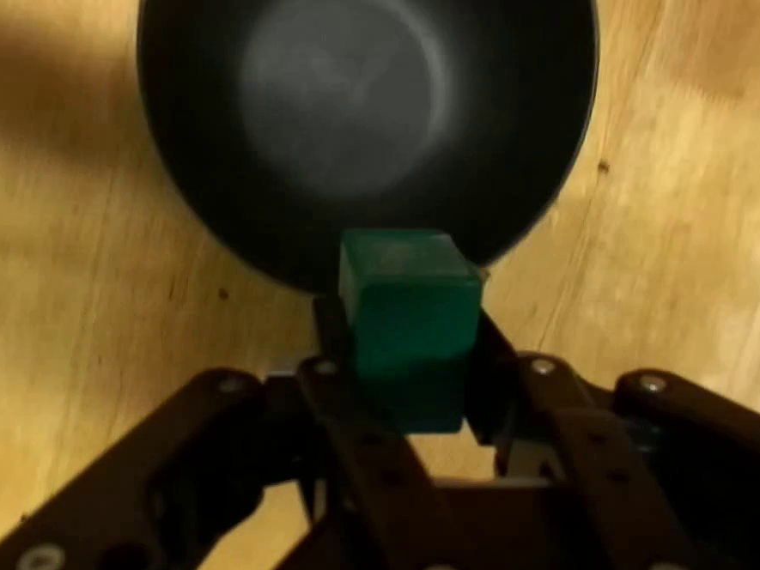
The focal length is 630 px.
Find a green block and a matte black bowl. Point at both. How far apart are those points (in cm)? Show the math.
Green block: pixel (414, 326), depth: about 13.8 cm
Matte black bowl: pixel (199, 103), depth: about 26.8 cm
Offset across the image: about 11.3 cm
Depth offset = 26.8 - 13.8 = 13.0 cm
Total distance = sqrt(offset across the image^2 + depth offset^2) = sqrt(11.3^2 + 13.0^2) = 17.2 cm
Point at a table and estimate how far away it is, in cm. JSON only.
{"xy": [27, 412], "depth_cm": 29.2}
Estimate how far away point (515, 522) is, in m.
0.090
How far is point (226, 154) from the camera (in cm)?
27.7
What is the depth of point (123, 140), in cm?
28.1
